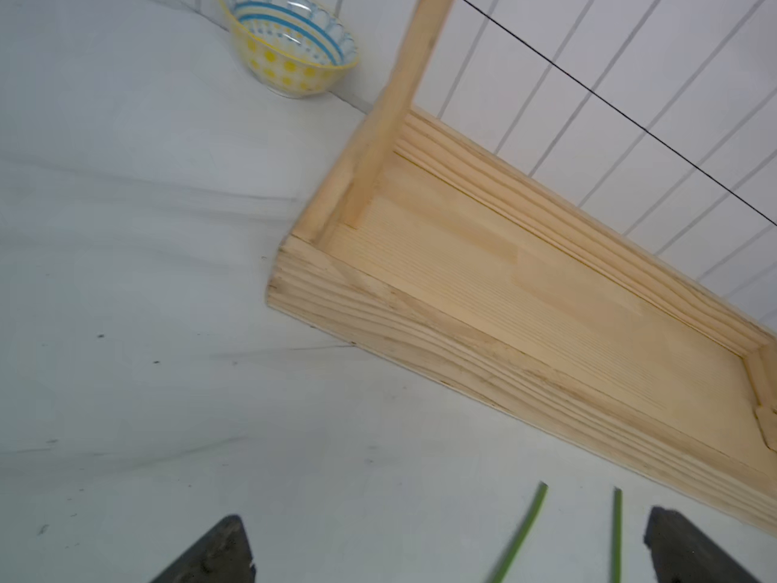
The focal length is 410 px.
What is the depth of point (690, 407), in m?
0.409
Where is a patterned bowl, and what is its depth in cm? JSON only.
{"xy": [283, 13], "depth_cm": 36.4}
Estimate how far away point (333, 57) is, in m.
0.387
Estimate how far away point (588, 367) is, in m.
0.373
